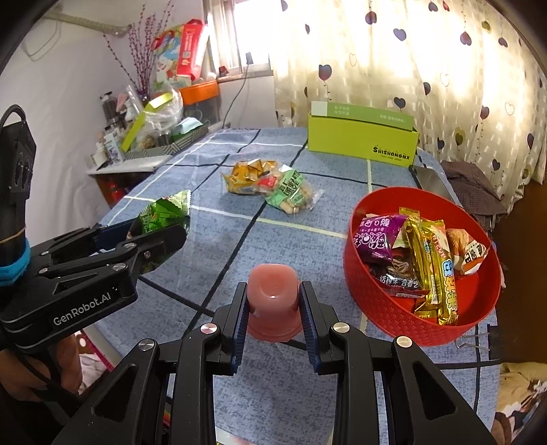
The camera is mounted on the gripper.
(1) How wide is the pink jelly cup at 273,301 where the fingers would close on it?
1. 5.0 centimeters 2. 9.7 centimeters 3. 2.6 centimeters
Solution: 3.
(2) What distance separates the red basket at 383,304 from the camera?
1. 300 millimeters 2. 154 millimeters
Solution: 2.
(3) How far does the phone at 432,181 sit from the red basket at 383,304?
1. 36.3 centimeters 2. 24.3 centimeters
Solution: 1.
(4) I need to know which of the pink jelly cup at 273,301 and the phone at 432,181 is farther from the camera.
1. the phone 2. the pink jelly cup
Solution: 1.
